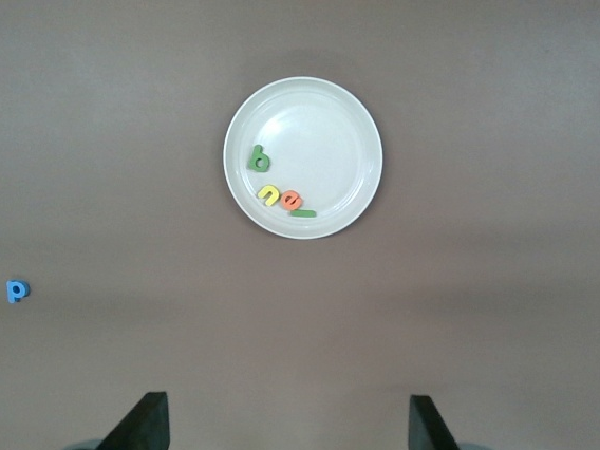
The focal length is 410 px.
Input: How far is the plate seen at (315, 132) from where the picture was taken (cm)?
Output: 52.1
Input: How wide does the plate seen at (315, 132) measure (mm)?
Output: 198
